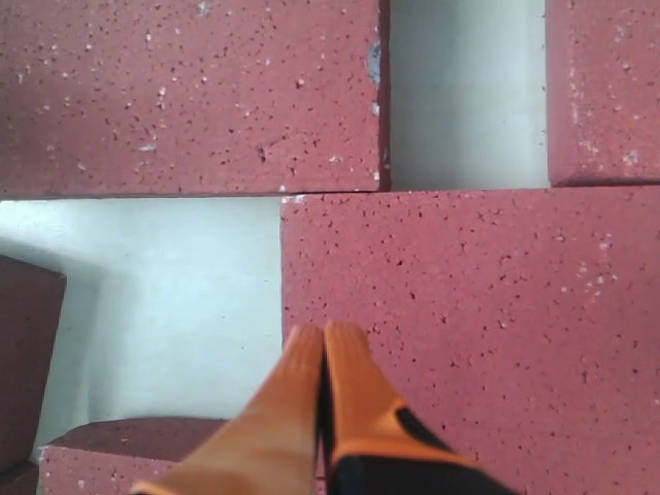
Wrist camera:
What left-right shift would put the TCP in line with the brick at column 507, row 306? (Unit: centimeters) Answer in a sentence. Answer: To line the gripper up with the brick at column 507, row 306, it needs to move 7 centimeters right.
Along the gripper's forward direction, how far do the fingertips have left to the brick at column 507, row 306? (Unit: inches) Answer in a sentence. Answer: For the fingertips to be even with the brick at column 507, row 306, the arm must advance 3 inches.
